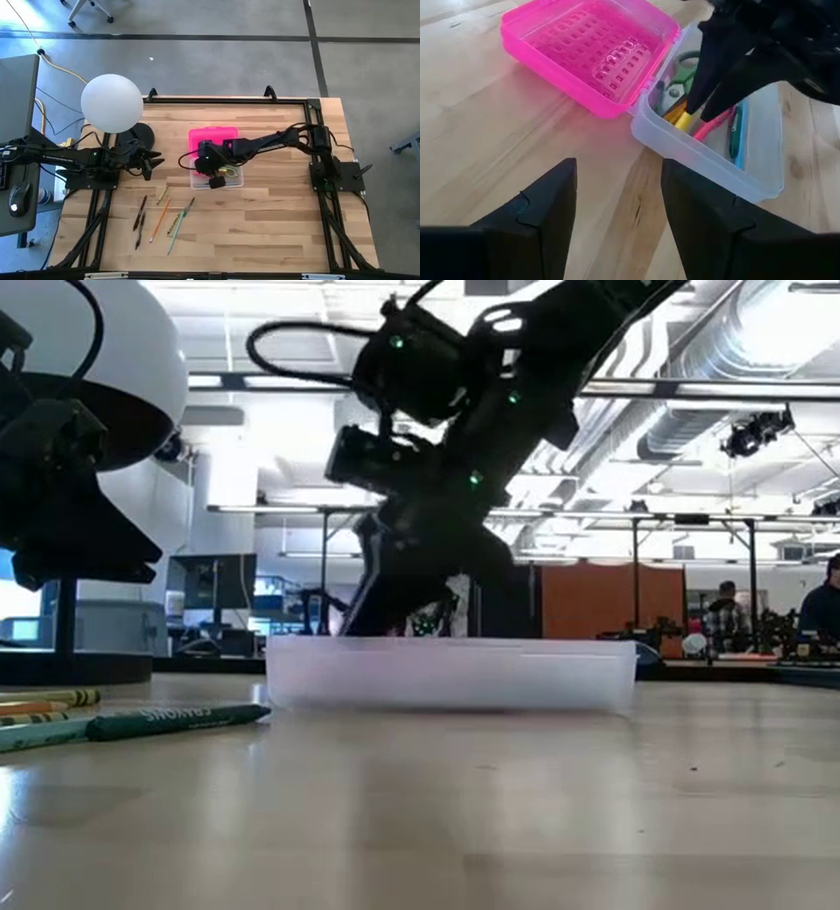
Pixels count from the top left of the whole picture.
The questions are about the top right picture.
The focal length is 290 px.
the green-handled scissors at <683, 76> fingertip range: 0.246 meters
